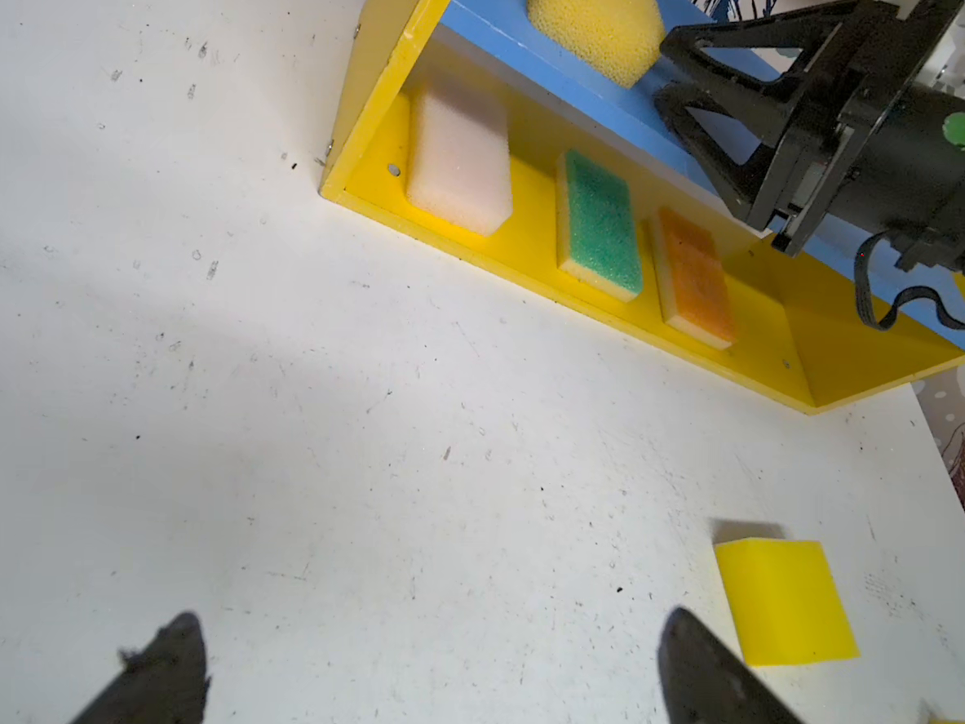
Input: Tap the white sponge @ (458, 186) on its side farthest from the orange-topped sponge @ (691, 282). Does it scoot right or left as the camera sees it?
Output: right
Input: Would lifting the orange-topped sponge @ (691, 282) straight up in the picture leave it on the left side of the image?
Output: no
Input: For a loop over y counting up from 0 in top-left-origin pixel coordinates, which is reached first, the yellow sponge @ (593, 10) or the white sponge @ (458, 186)?
Output: the yellow sponge
Input: If they were exactly equal in size, which would fill more of the frame: the orange-topped sponge @ (691, 282) or the yellow sponge @ (593, 10)?
Output: the yellow sponge
